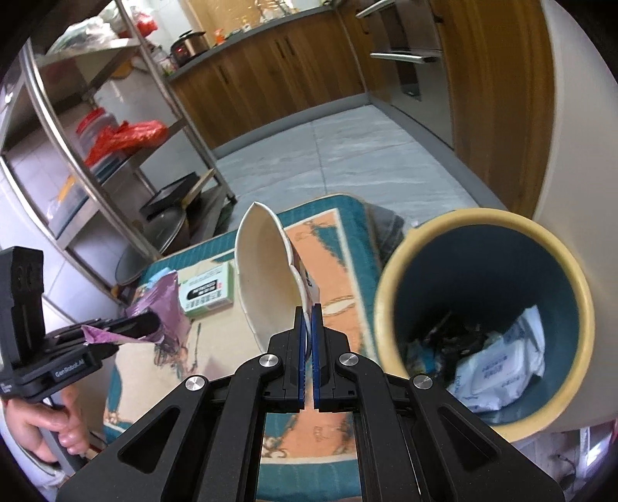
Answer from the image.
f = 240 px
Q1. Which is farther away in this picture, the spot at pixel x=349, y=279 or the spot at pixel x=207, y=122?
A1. the spot at pixel x=207, y=122

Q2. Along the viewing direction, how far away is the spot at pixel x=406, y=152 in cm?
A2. roughly 84.3 centimeters

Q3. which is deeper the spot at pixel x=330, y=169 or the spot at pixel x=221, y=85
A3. the spot at pixel x=221, y=85

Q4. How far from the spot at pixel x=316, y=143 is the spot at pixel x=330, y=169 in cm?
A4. roughly 33.5 centimeters

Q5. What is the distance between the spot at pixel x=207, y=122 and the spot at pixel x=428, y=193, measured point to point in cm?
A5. roughly 152.6 centimeters

